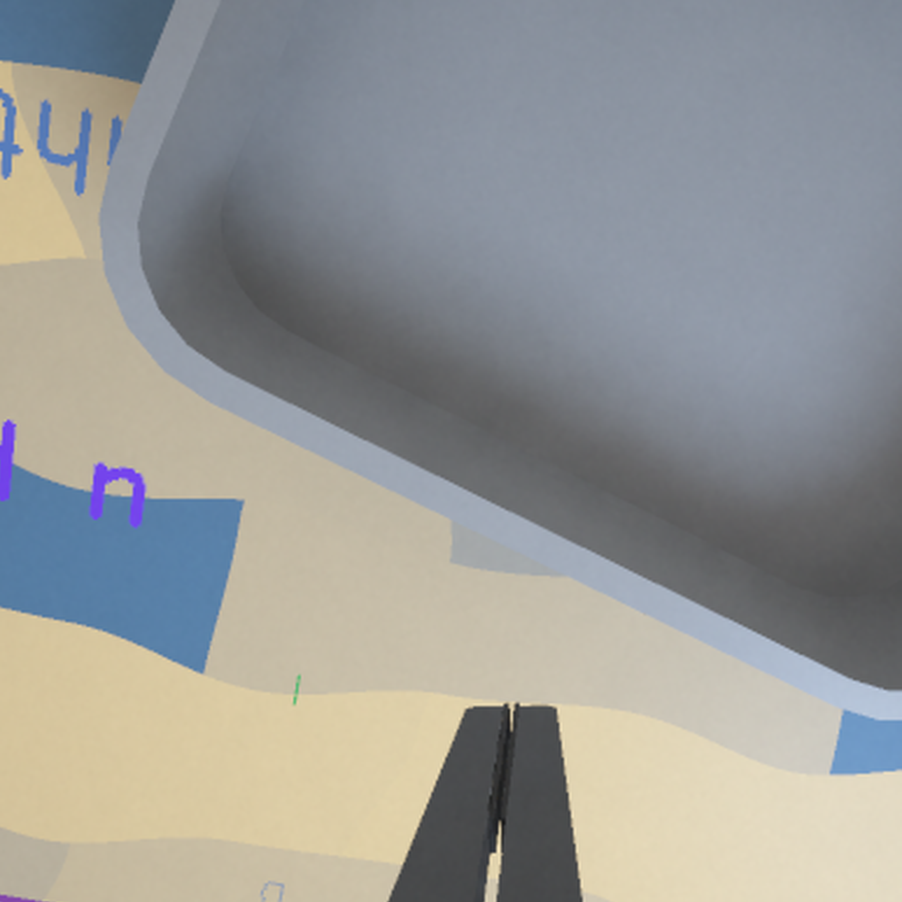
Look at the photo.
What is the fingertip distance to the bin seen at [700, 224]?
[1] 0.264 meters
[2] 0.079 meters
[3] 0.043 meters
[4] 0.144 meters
[4] 0.144 meters
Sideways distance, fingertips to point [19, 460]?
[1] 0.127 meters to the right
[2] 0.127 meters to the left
[2] 0.127 meters to the left
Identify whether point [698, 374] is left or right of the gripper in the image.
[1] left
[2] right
[2] right
